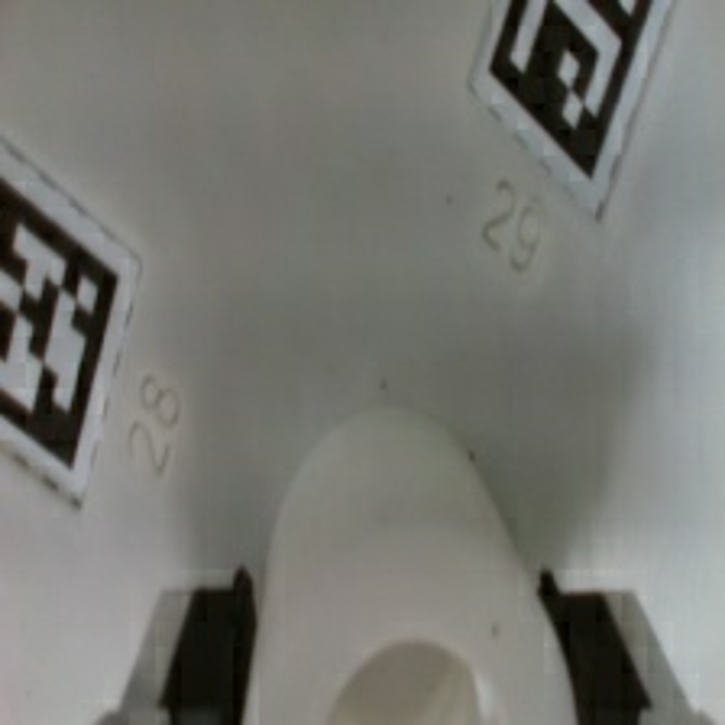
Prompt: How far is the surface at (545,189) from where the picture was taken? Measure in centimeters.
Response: Its depth is about 10.6cm.

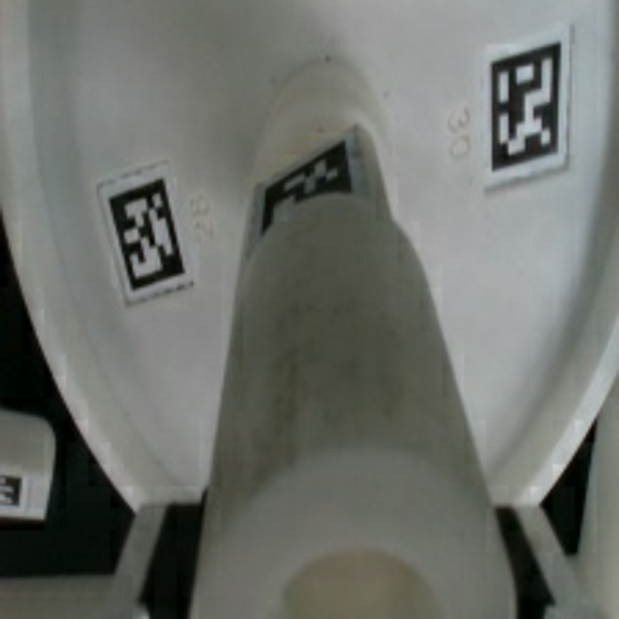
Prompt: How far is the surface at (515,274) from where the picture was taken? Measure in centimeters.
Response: Its depth is about 14.9cm.

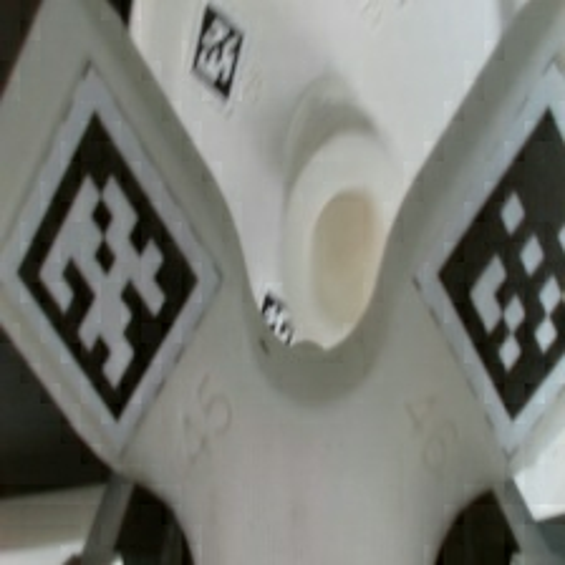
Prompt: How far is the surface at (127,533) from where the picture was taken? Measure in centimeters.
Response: Its depth is about 6.8cm.

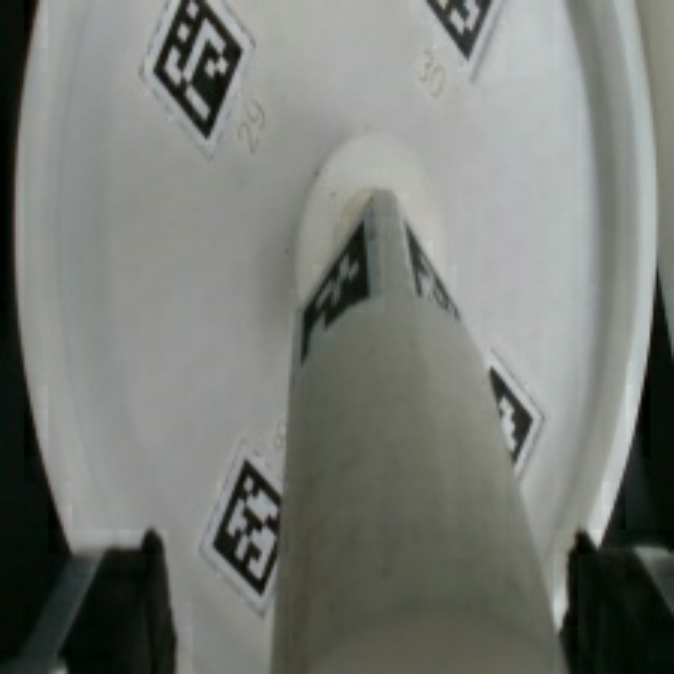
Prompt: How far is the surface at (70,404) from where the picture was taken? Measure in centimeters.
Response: Its depth is about 14.5cm.

